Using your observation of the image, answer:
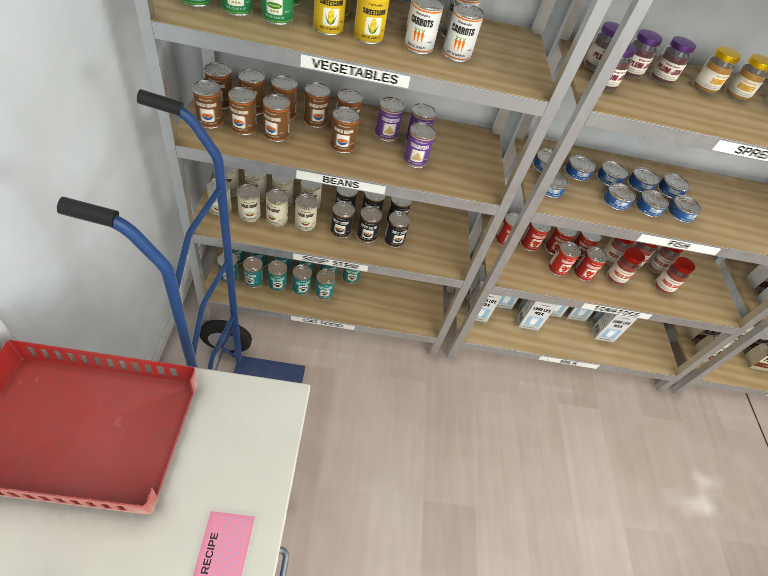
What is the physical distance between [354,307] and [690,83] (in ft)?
4.457

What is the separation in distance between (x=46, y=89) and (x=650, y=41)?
4.629 feet

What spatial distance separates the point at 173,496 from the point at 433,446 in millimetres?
1200

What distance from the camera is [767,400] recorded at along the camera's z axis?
2.307 m

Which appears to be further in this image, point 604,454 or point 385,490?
point 604,454

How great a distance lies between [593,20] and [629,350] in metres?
1.537

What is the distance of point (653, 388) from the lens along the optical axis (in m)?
2.239

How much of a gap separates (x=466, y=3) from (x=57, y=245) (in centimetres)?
111.7

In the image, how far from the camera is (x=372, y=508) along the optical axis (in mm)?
1725

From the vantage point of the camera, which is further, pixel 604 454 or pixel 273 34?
pixel 604 454

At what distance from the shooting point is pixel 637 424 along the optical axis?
2110 millimetres

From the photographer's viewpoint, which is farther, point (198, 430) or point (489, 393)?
point (489, 393)

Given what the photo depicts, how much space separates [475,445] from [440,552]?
413 mm

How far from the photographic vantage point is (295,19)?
4.057 feet

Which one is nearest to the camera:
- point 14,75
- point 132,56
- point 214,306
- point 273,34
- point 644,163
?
point 14,75

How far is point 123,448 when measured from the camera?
0.894m

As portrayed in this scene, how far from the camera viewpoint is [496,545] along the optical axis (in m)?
1.719

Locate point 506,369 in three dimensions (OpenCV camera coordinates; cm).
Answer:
(53.6, 35.6, 216.8)

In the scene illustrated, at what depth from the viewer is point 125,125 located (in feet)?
4.435

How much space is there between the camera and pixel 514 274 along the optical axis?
1803 millimetres

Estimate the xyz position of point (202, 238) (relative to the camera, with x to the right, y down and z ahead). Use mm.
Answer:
(-613, -167, 1674)

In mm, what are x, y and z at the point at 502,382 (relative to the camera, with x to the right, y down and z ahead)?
(508, 405, 2125)

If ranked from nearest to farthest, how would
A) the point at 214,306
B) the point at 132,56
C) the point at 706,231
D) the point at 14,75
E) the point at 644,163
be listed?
the point at 14,75
the point at 132,56
the point at 706,231
the point at 644,163
the point at 214,306
